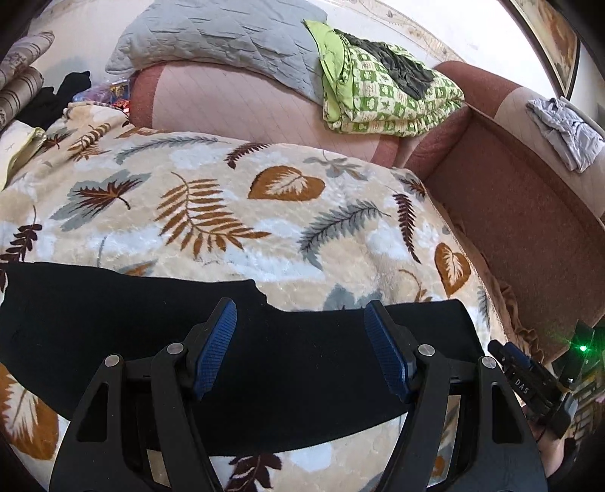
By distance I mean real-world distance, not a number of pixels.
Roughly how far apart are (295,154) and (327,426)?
51.0cm

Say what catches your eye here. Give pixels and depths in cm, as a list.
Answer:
- plush leaf-print blanket (235, 212): 30.8 cm
- black pants (151, 333): 15.0 cm

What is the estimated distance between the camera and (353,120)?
0.477 m

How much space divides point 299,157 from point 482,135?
1.986 feet

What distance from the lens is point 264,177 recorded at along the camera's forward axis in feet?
1.298

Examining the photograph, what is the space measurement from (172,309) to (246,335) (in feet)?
0.219

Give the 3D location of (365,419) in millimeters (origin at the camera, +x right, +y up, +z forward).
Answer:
(60, -156, 163)

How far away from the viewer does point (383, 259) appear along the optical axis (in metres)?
0.308

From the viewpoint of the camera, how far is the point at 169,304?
6.80 inches

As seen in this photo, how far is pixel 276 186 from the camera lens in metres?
0.385

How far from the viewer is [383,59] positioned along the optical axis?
448 mm

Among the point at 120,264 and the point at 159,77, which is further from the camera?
the point at 159,77

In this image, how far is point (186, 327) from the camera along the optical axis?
6.53 inches

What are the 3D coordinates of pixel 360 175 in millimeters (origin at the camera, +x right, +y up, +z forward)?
(142, 167, 512)

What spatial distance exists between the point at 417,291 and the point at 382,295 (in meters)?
0.052

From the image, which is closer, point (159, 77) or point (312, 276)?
point (312, 276)

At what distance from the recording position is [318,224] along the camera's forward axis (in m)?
0.356

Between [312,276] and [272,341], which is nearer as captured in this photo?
[272,341]
